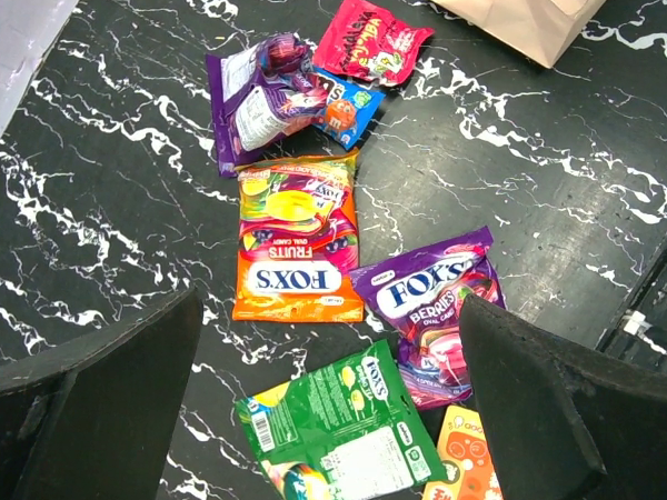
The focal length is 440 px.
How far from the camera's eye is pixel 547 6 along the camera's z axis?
0.351 metres

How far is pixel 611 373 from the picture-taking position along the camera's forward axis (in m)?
0.080

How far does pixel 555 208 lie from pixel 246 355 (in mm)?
344

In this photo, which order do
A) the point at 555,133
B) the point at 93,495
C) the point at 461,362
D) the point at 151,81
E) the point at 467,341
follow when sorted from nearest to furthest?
1. the point at 93,495
2. the point at 467,341
3. the point at 461,362
4. the point at 555,133
5. the point at 151,81

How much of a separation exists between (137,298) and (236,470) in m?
0.217

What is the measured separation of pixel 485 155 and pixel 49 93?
0.522 meters

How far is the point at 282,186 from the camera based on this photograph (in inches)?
17.31

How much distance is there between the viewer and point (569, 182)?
1.361 ft

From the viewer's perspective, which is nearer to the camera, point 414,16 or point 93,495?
point 93,495

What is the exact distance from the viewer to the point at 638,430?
0.061 m

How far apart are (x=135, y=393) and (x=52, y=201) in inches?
20.47

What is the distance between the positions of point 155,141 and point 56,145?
13.5cm

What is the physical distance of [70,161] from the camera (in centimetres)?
52.0

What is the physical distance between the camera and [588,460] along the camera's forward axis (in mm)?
73

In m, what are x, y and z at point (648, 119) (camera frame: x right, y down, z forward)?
(0.297, -0.123, 0.405)

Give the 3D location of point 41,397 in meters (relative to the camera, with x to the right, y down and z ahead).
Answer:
(-0.047, 0.024, 0.069)

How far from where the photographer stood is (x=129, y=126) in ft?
1.667

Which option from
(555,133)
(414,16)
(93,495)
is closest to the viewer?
(93,495)

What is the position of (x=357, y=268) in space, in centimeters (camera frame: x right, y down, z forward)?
(2.4, 1.8, 43.5)

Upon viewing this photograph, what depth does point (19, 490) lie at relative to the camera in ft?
0.224

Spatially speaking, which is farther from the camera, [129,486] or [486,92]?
[486,92]

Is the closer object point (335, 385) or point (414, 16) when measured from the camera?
point (335, 385)

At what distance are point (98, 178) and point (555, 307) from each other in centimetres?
51.7
